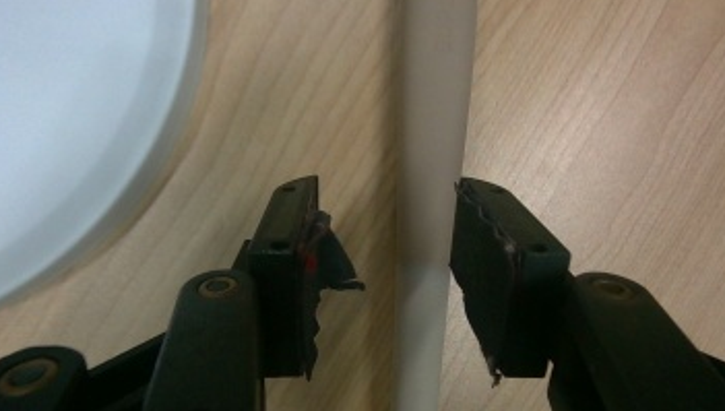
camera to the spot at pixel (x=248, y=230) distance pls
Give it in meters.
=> About 0.144 meters from the camera.
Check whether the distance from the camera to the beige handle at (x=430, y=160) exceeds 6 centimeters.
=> yes
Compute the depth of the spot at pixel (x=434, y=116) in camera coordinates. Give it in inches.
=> 5.2 inches, roughly.
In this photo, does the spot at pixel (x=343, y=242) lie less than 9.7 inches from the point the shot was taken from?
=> yes
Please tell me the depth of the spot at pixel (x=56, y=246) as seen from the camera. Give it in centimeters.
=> It's about 12.9 centimeters away.
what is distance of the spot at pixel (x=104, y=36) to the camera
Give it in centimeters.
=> About 13.5 centimeters from the camera.
